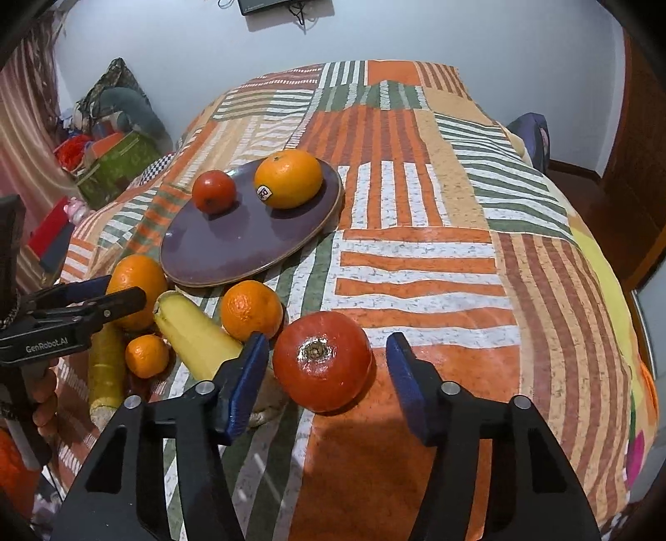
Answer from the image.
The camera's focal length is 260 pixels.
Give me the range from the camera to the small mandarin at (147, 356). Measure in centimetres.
13.4 centimetres
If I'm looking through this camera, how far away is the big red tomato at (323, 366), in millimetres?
99 millimetres
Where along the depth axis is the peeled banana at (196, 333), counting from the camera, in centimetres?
13.2 centimetres
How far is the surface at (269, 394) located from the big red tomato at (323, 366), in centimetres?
4.1 centimetres
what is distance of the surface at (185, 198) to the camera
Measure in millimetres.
322 millimetres
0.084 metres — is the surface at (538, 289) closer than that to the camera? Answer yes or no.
no
